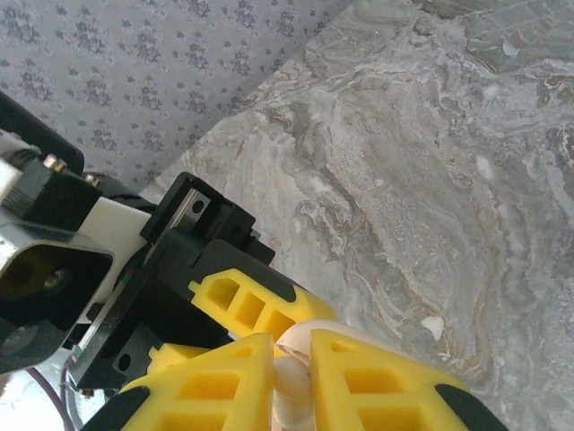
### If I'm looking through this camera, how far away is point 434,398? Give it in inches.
2.3 in

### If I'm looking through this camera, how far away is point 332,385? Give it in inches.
2.5 in

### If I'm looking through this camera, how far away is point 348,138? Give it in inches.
19.2 in

